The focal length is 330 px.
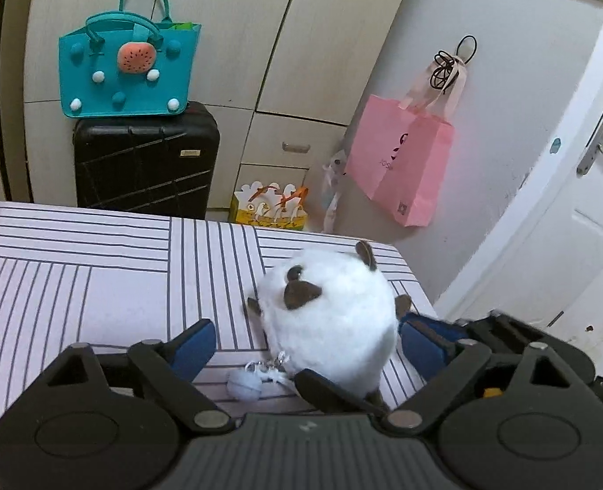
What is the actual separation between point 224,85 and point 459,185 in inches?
25.70

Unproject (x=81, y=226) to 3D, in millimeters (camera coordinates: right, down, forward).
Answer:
(-161, -13, 203)

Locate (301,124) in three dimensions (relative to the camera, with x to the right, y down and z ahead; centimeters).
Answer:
(0.1, -38.0, 99.7)

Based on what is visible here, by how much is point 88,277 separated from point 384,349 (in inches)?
7.04

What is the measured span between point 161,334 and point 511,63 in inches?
30.13

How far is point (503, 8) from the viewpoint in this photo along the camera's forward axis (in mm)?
503

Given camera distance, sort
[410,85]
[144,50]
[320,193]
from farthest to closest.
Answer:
1. [320,193]
2. [410,85]
3. [144,50]

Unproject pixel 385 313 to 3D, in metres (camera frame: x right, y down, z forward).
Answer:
(0.040, 0.033, 0.153)

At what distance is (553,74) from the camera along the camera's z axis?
427mm

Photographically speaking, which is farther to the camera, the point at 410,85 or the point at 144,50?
the point at 410,85

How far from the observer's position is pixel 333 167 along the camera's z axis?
1051mm

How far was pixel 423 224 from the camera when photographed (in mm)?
738

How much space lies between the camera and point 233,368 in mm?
171

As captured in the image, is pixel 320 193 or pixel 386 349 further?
pixel 320 193

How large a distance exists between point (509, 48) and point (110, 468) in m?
0.82

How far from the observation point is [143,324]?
17.0cm

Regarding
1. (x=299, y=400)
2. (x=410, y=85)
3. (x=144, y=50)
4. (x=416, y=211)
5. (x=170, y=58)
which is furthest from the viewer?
(x=410, y=85)

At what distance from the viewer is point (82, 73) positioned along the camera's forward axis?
1.588 feet

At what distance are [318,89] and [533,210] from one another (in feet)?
2.26

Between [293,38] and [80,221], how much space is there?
80.4 centimetres

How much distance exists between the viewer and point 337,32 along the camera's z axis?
2.639ft

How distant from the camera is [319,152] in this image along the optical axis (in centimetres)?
109.9
